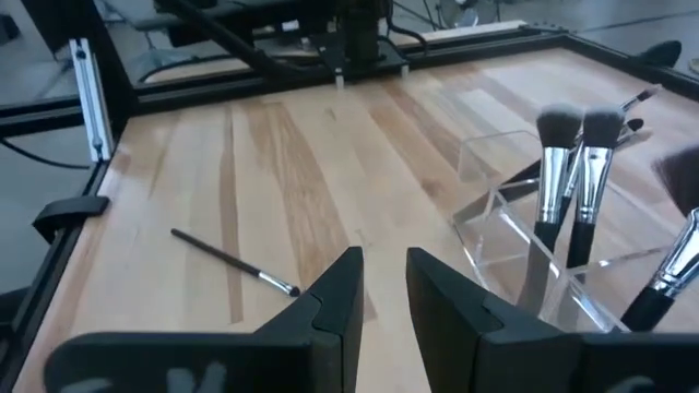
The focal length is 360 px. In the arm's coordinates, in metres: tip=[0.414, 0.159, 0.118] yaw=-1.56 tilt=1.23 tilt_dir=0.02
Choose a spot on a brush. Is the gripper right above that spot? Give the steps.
Brush: at (678, 271)
Where the gripper would land: below the image
Error right in the image ~ 0.138 m
Error up in the image ~ 0.031 m
Image right, in the arm's axes = (cos(yaw), sin(yaw)) = (cos(-1.56), sin(-1.56)) = (0.011, -1.000)
Image up, in the arm's axes = (-sin(yaw), cos(yaw)) = (1.000, 0.011)
Move = error right * image right + error up * image up = 0.138 * (0.011, -1.000) + 0.031 * (1.000, 0.011) = (0.033, -0.138) m
Target = tip + move = (0.414, 0.159) + (0.033, -0.138) = (0.447, 0.021) m
Length of the move = sqrt(0.033**2 + (-0.138)**2) = 0.142 m
Lined up (within 0.02 m)? 0.142 >= 0.02, so no
